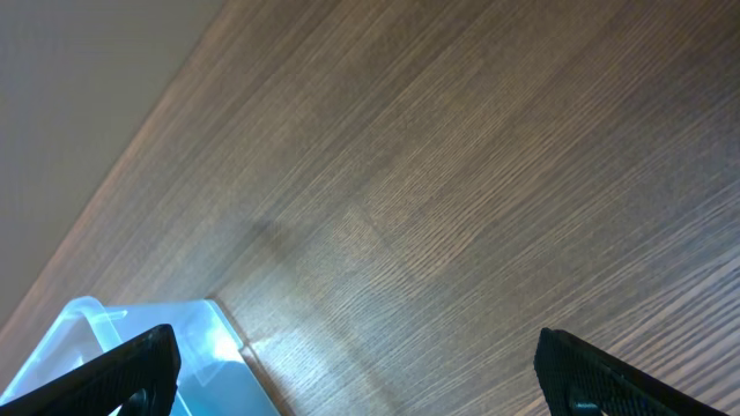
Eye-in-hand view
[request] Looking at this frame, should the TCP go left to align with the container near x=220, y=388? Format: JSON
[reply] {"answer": true}
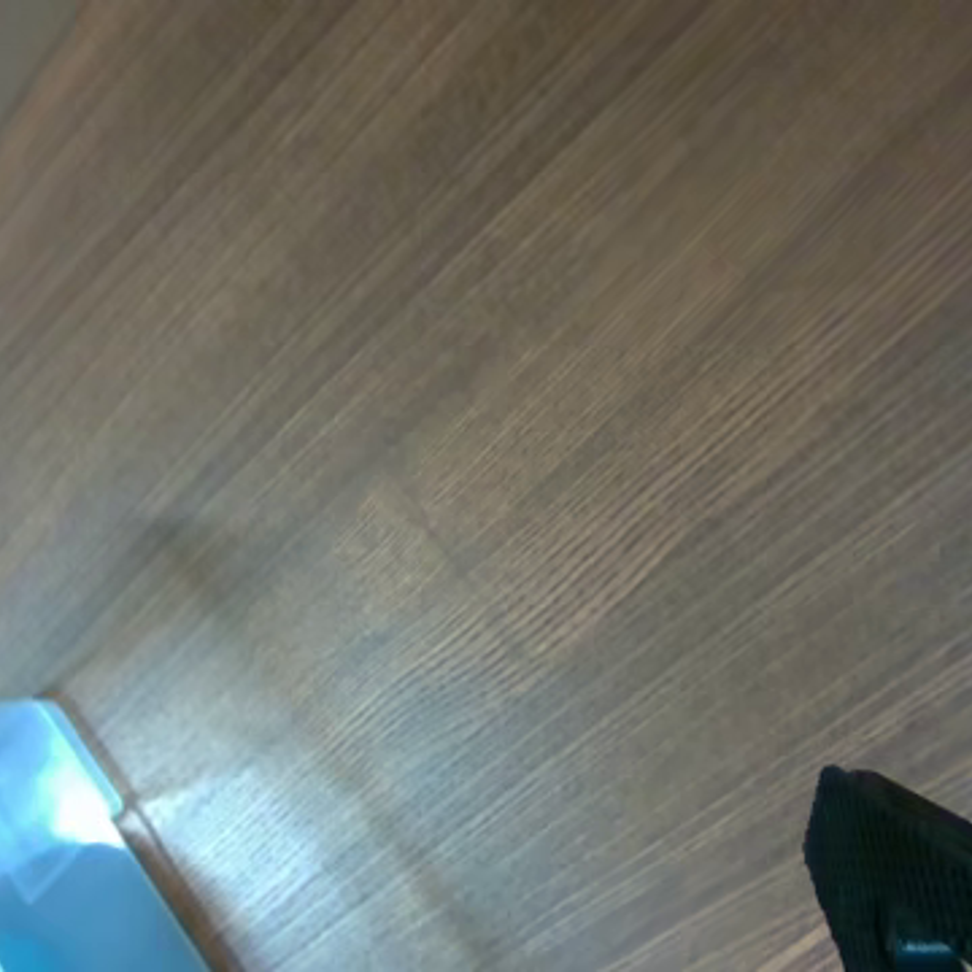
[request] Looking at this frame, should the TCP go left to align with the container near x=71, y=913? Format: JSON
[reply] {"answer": true}
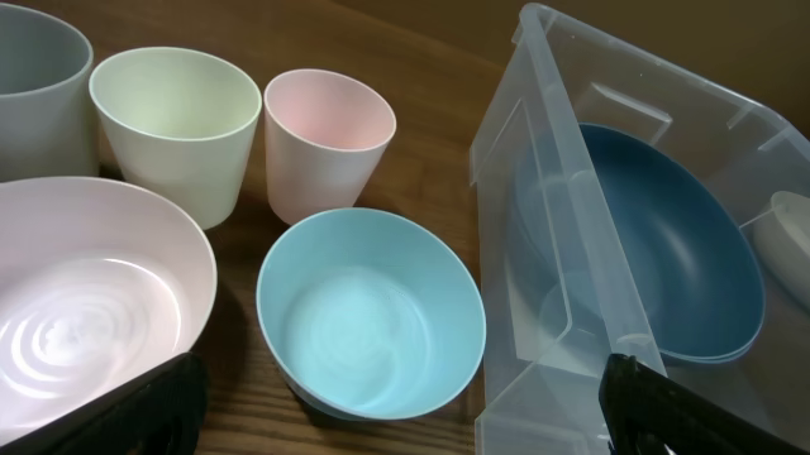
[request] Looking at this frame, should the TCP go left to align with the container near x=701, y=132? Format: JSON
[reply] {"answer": false}
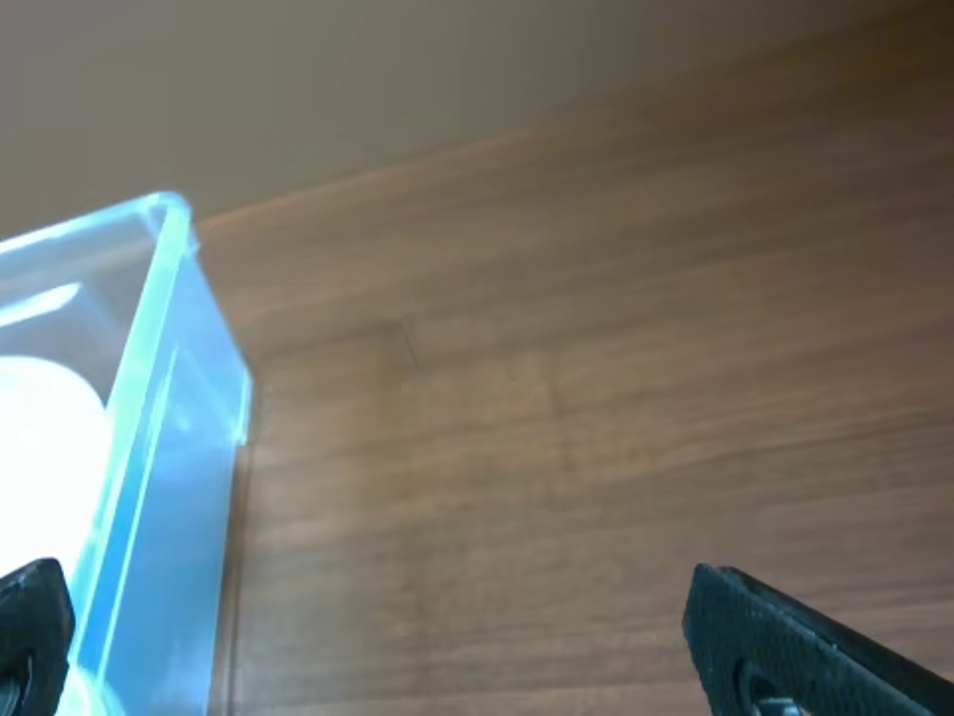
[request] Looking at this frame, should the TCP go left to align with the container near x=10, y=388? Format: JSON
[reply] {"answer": true}
